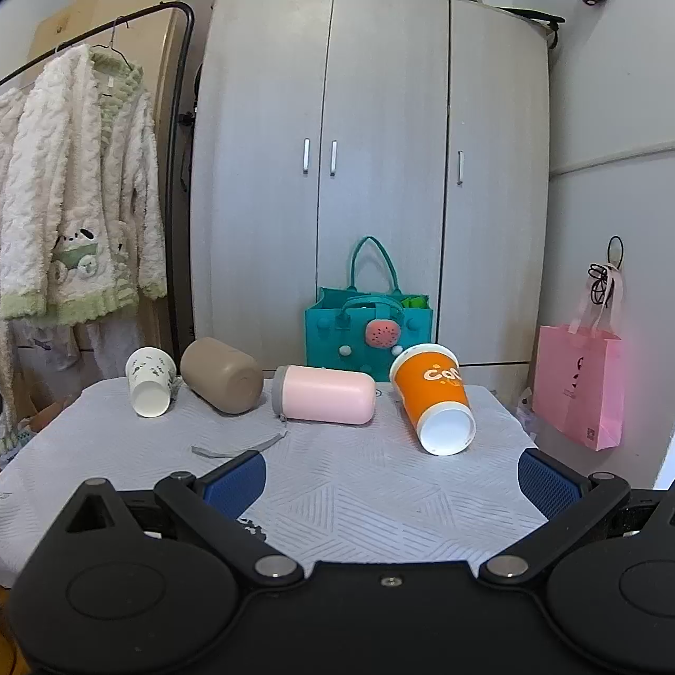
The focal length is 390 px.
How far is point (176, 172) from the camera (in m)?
1.050
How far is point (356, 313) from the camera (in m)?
0.871
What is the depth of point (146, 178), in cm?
77.1
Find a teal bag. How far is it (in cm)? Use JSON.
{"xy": [354, 331], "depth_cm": 88.6}
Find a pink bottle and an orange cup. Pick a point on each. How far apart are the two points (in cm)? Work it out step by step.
Pink bottle: at (304, 393), depth ≈ 42.4 cm
Orange cup: at (427, 381), depth ≈ 42.6 cm
Difference across the image ≈ 13.5 cm
Depth difference = 42.6 − 42.4 = 0.2 cm
Straight-line distance = √(difference across the image² + depth difference²) = √(13.5² + 0.2²) = 13.5 cm
